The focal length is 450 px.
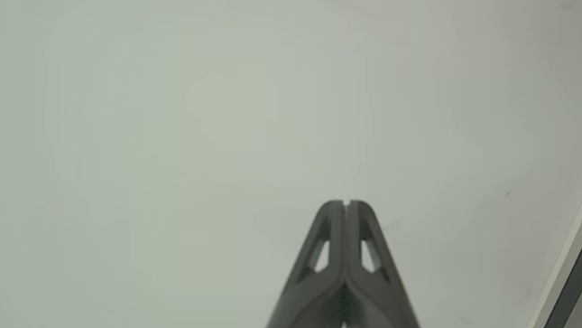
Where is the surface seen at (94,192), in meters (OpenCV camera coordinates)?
(-0.284, 0.043, 0.678)

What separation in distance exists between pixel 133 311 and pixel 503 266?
64.1 cm

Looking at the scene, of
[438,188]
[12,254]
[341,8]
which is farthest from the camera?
[12,254]

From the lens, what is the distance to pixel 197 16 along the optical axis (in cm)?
54.8

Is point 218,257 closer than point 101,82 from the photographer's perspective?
No

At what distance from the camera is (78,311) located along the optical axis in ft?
2.62

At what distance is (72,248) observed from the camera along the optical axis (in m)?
0.73

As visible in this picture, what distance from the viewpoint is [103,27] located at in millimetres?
562

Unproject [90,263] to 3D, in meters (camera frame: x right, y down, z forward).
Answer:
(-0.321, 0.160, 0.745)

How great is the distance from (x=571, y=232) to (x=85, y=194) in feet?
2.47

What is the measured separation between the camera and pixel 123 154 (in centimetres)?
64.5

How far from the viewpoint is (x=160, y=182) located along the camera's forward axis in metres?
0.66

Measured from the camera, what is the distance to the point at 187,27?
555mm

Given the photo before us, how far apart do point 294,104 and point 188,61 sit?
140mm

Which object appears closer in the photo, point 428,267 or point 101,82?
point 101,82

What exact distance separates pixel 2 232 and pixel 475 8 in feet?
2.46

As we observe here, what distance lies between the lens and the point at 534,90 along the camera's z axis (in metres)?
0.55

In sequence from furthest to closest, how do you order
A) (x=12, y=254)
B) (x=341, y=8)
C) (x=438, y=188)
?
(x=12, y=254)
(x=438, y=188)
(x=341, y=8)

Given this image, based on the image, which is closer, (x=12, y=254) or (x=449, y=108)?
(x=449, y=108)

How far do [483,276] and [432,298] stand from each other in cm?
9.6

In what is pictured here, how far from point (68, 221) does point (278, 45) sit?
1.389 ft

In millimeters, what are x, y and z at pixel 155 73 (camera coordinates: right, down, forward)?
(-169, -113, 585)

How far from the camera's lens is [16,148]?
648 millimetres
